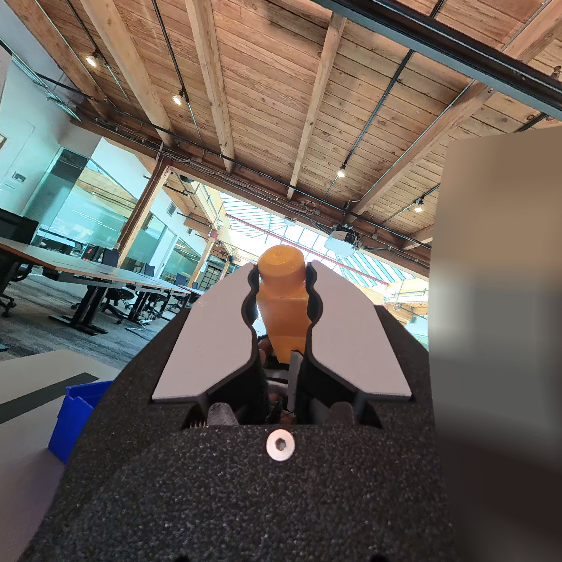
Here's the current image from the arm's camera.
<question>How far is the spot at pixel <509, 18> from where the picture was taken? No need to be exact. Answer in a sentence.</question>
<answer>The spot at pixel <509, 18> lies at roughly 1.5 m from the camera.</answer>
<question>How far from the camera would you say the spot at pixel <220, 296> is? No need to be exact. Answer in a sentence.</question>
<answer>The spot at pixel <220, 296> is at a depth of 0.1 m.</answer>
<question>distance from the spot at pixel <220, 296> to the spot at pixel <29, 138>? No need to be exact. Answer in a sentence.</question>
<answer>The straight-line distance between the spot at pixel <220, 296> and the spot at pixel <29, 138> is 6.2 m.</answer>
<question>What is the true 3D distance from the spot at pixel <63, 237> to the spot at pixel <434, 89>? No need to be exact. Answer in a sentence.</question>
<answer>The vector from the spot at pixel <63, 237> to the spot at pixel <434, 89> has a length of 6.4 m.</answer>
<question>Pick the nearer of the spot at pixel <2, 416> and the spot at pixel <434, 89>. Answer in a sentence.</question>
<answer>Between the spot at pixel <2, 416> and the spot at pixel <434, 89>, the one more in the foreground is the spot at pixel <2, 416>.</answer>
